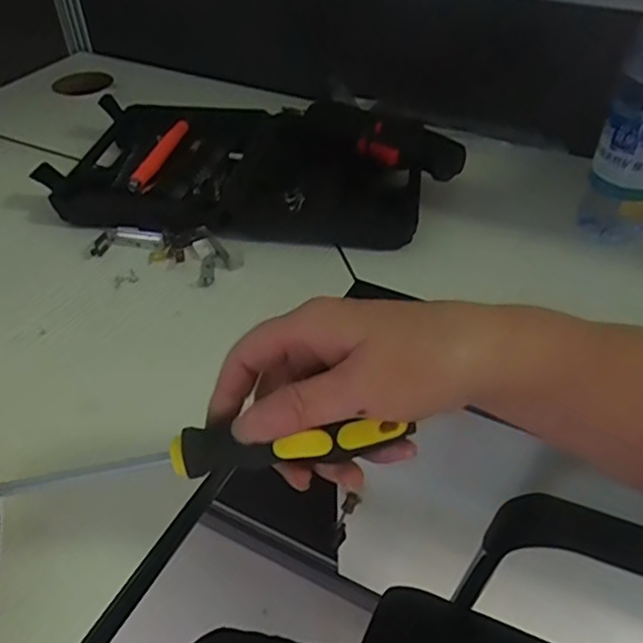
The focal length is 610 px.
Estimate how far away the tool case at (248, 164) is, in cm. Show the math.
Edge pixels: (40, 164), (421, 191)
Actual span: about 37.4 cm
Span in pixels = sqrt((421 - 40)^2 + (191 - 164)^2) = 382 px
Distance = focal length * actual span / span in pixels = 610 * 37.4 / 382 = 59.7 cm
